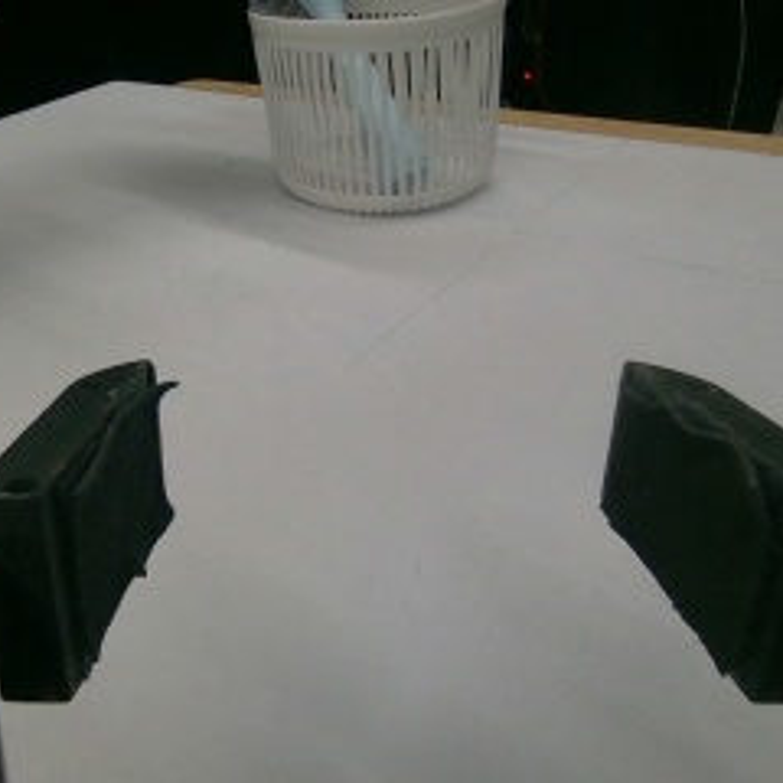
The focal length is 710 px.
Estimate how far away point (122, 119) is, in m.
0.570
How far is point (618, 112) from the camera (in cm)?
157.8
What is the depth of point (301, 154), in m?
0.370
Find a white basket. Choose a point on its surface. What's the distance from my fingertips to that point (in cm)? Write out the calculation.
Where the fingertips would meet: at (384, 432), depth: about 11.2 cm
White basket: at (380, 79), depth: about 32.1 cm
Forward = object depth - fingertip depth = 32.1 - 11.2 = 20.9 cm
Right of the fingertips: about 1.5 cm
Down from the fingertips: about -14.8 cm
Straight-line distance = sqrt(forward^2 + right^2 + down^2) = sqrt(20.9^2 + 1.5^2 + (-14.8)^2) = 25.7 cm
